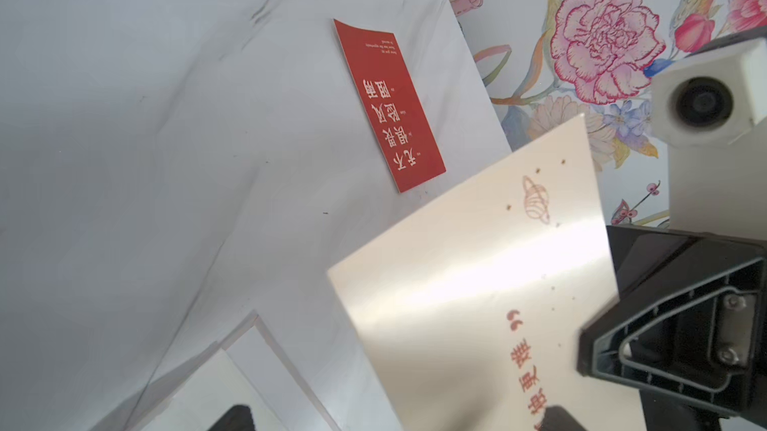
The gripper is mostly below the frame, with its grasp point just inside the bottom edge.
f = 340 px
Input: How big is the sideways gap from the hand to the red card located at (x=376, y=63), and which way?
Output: 2.8 cm left to line up with the red card.
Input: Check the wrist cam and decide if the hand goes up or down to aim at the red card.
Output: Move up in the image.
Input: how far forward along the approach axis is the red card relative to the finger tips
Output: Estimated 28.7 cm.
